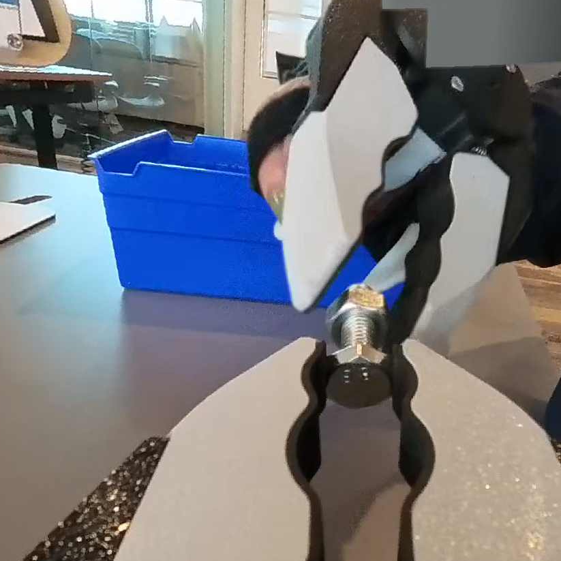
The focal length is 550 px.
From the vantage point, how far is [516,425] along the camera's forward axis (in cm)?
9.0

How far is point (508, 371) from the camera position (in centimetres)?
38.7

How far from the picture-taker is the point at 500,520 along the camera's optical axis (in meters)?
0.07

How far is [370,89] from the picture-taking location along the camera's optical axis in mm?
177

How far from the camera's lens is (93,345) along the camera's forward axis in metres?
0.39

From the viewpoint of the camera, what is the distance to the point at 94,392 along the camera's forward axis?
12.92 inches

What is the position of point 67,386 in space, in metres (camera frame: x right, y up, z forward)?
(-0.120, -0.065, 0.334)

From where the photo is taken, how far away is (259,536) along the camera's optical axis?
2.85 inches

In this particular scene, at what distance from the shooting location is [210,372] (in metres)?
0.36

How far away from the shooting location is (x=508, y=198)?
195 mm
